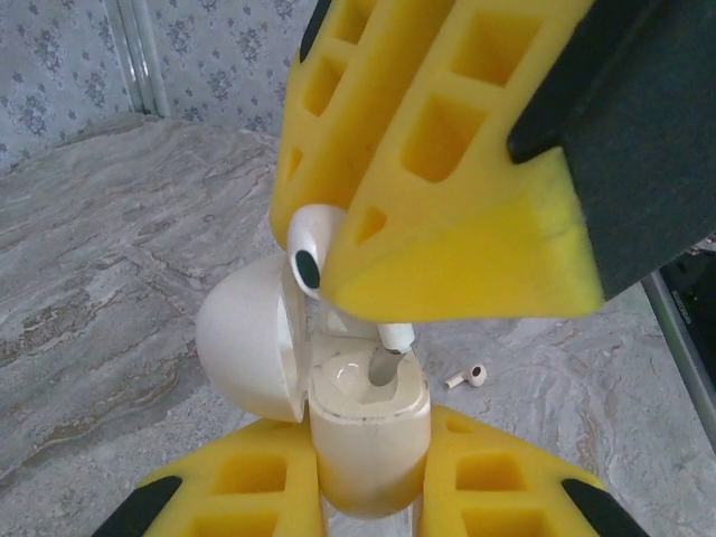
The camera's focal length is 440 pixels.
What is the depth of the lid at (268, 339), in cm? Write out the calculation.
True size ~ 1.8 cm
Edge pixels: (197, 347), (307, 335)
Size in the image = sqrt((307 - 197)**2 + (347 - 335)**2) = 111 px
Depth = focal length * true size / size in the image = 440 * 1.8 / 111 = 7.1 cm
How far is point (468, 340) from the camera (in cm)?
34.9
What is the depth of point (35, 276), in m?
0.370
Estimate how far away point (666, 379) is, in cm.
33.3
